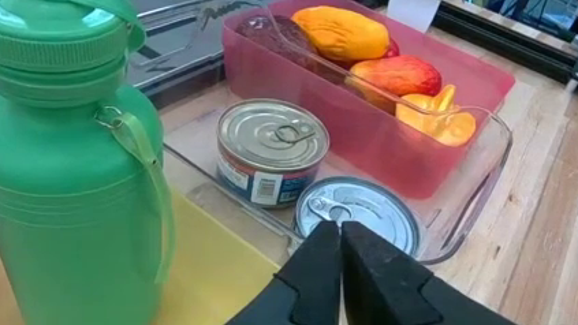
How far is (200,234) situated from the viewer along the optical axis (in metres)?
0.250

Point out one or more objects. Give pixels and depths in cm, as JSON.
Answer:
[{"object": "green bottle", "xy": [69, 145], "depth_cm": 15.9}]

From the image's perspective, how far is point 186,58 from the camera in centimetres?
46.4

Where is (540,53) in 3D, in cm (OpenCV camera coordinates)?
(38.8, -16.8, 66.6)

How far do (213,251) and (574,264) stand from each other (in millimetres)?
298

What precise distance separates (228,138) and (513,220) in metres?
0.258

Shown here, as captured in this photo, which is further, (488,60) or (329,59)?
(488,60)

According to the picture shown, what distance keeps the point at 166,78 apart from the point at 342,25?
0.179 meters

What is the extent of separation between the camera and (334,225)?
0.335 ft

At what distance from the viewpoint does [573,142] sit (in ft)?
1.652

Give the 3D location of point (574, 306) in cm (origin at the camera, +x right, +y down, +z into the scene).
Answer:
(21.4, 10.8, 32.1)

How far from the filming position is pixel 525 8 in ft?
9.562

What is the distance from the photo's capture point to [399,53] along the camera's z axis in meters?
0.485

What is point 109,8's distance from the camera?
0.483 feet

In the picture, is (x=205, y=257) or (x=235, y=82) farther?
(x=235, y=82)

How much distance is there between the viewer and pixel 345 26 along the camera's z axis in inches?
17.21

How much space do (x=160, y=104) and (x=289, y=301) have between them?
1.228 ft

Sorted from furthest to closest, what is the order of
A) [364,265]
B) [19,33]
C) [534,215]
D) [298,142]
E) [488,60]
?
1. [488,60]
2. [534,215]
3. [298,142]
4. [19,33]
5. [364,265]
